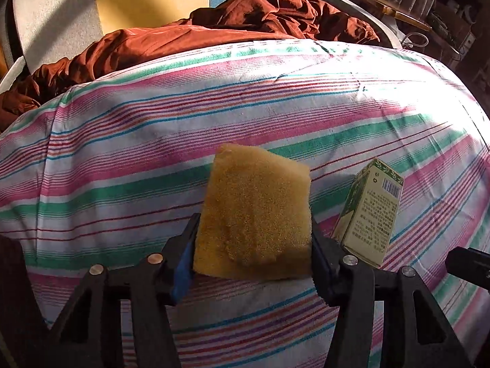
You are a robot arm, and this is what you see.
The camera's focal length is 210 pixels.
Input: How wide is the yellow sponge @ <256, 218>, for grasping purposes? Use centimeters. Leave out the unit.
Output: 5.3
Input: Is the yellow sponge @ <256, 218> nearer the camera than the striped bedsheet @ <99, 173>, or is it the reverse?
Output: yellow sponge
